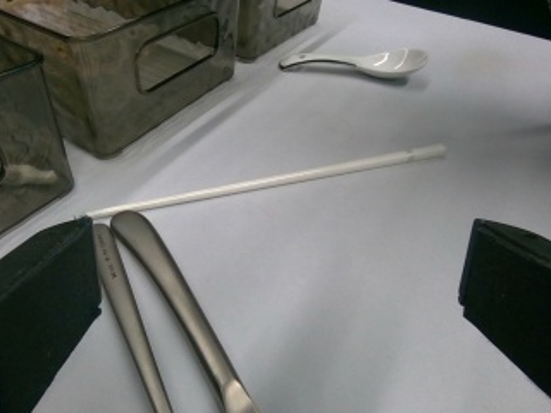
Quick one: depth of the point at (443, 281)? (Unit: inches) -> 8.0
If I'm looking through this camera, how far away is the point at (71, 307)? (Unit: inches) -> 2.8
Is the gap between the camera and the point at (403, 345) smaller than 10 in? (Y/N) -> Y
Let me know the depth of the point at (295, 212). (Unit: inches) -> 8.7
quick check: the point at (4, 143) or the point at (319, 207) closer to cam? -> point at (4, 143)
